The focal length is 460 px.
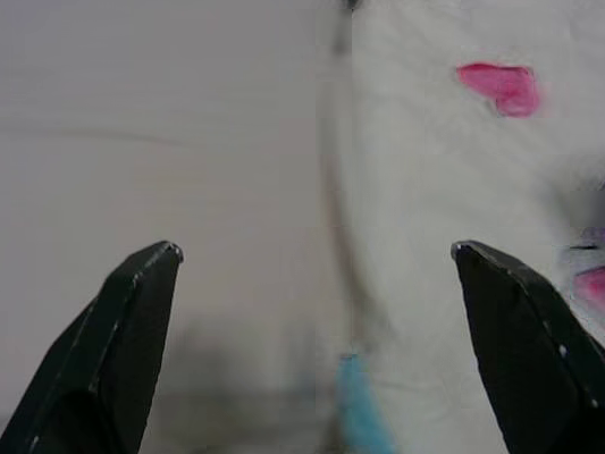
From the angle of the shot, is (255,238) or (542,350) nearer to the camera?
(542,350)

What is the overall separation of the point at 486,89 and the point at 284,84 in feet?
0.563

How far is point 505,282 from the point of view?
0.090 m

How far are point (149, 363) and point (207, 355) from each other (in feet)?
0.753

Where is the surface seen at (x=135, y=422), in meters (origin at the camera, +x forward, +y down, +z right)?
(0.080, 0.034, -0.029)

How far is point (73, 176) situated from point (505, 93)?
358 millimetres

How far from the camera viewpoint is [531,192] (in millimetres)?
324

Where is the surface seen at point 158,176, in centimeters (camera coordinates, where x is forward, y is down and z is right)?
(37.2, -4.1, -11.8)

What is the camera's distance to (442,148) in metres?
0.336

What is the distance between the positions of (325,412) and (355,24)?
31.7cm

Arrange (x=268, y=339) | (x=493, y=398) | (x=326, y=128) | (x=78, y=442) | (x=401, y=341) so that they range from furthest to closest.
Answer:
1. (x=326, y=128)
2. (x=268, y=339)
3. (x=401, y=341)
4. (x=493, y=398)
5. (x=78, y=442)

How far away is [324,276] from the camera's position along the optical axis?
0.326m

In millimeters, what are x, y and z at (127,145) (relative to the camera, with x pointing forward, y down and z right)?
(388, -70, -150)

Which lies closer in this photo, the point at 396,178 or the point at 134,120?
the point at 396,178

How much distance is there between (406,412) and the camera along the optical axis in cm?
26.1

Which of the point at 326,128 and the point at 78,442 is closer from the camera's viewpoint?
the point at 78,442

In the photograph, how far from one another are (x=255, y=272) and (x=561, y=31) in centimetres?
36.4

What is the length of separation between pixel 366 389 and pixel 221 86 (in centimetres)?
29.1

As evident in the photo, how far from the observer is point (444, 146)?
1.106ft

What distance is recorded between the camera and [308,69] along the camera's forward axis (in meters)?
0.427

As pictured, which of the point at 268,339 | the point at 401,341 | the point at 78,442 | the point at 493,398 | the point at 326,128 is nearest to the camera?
the point at 78,442

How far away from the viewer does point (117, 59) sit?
1.453 feet

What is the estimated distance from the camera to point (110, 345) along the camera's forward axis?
7.0cm
